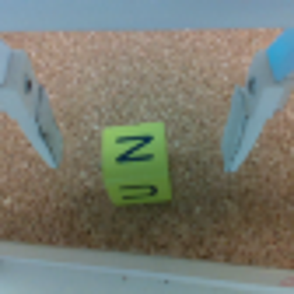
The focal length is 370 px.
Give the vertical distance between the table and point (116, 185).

0.027 m

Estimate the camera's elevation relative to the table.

0.205 m

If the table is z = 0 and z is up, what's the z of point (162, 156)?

0.034 m

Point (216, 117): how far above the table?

0.000 m

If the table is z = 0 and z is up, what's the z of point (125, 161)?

0.034 m

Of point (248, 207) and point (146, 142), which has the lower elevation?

point (248, 207)

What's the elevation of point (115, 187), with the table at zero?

0.024 m

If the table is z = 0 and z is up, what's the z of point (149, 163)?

0.033 m

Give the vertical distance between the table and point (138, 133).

0.034 m

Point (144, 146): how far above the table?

0.034 m

